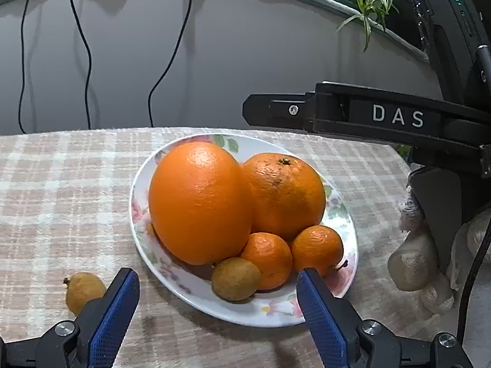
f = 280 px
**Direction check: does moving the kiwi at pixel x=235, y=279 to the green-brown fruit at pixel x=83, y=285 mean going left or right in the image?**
left

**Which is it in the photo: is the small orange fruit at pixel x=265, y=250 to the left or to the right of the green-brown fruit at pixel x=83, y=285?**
right

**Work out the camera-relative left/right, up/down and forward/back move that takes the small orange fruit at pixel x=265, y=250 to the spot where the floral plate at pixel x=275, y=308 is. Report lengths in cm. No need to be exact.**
1 to the right; 3 down; 1 back

